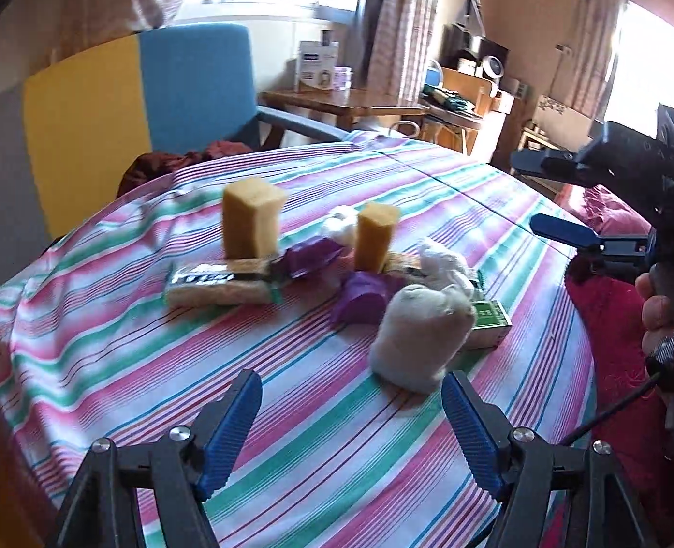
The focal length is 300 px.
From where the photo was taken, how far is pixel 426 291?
0.19 metres

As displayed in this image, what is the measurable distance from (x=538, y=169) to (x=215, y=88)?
3.087 feet

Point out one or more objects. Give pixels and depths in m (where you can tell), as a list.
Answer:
- dark red cloth (185, 162)
- striped tablecloth (306, 438): 0.172 m
- snack bar packet (219, 283): 0.240 m
- wooden side table (344, 99): 0.994 m
- chair (112, 99)
- green box (487, 317): 0.225 m

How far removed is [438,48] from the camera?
1.69 metres

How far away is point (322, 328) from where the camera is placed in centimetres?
24.5

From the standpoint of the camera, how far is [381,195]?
1.444 ft

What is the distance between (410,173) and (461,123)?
1331 mm

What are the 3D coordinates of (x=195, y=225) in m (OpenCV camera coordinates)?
(-0.175, -0.062, 0.335)

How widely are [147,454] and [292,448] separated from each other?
4.91 inches

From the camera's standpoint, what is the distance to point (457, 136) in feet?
5.93

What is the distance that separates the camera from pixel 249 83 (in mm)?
815

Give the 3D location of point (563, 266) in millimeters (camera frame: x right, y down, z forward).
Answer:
(339, -16, 352)

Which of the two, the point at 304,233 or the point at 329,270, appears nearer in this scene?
the point at 329,270

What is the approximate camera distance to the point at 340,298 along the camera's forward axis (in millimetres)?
252

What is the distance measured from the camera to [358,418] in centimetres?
18.6

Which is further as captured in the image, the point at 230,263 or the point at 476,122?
the point at 476,122

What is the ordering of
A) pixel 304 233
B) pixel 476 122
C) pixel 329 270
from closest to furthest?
pixel 329 270, pixel 304 233, pixel 476 122

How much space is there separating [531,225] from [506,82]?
2799 millimetres
